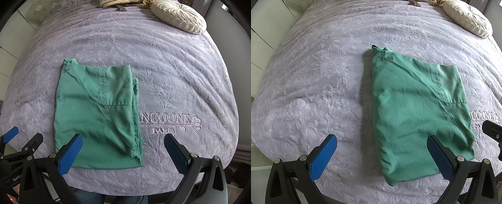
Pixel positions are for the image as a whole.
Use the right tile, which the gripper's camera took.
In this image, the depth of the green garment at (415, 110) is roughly 235 mm.
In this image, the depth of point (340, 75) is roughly 332 mm.
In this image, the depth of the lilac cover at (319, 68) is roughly 348 mm.
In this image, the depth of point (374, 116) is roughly 252 mm.
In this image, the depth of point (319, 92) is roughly 326 mm.
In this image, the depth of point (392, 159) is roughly 203 mm.
